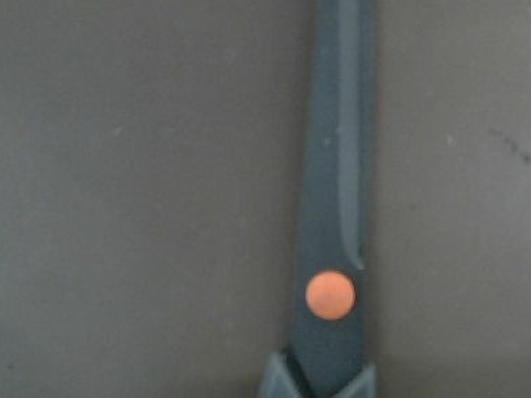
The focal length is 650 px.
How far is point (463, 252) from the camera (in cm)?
13.6
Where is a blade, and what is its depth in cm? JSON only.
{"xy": [328, 344], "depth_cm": 13.6}
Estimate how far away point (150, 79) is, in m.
0.132
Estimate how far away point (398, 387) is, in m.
0.142
